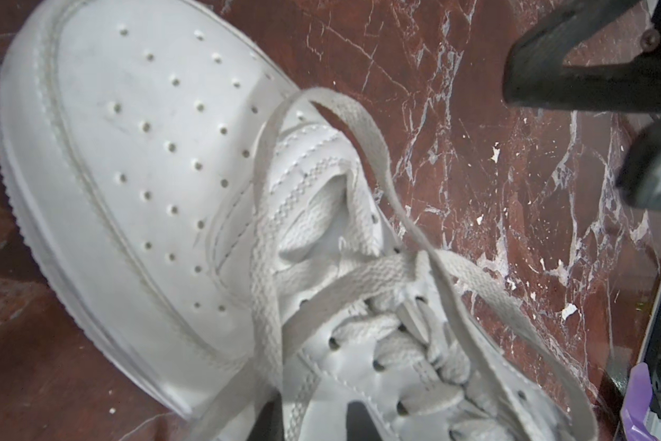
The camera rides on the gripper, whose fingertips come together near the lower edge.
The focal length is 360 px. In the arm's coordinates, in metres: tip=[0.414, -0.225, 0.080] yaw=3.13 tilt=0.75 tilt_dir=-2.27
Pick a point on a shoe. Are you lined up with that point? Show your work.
Shoe: at (227, 263)
Going straight down, the gripper lands at: (294, 411)
Gap right in the image ≈ -0.021 m
Gap up in the image ≈ 0.040 m
Image right, in the arm's axes = (cos(yaw), sin(yaw)) = (cos(3.13), sin(3.13)) = (-1.000, 0.012)
Image up, in the arm's axes = (-sin(yaw), cos(yaw)) = (-0.012, -1.000)
Move = gap right × image right + gap up × image up = -0.021 × (-1.000, 0.012) + 0.040 × (-0.012, -1.000) = (0.021, -0.040) m
New position = tip + move = (0.414, -0.225) + (0.021, -0.040) = (0.435, -0.265) m
Distance to move = √(0.021² + (-0.040)²) = 0.045 m
Lined up (within 0.02 m)? 0.045 ≥ 0.02, so no
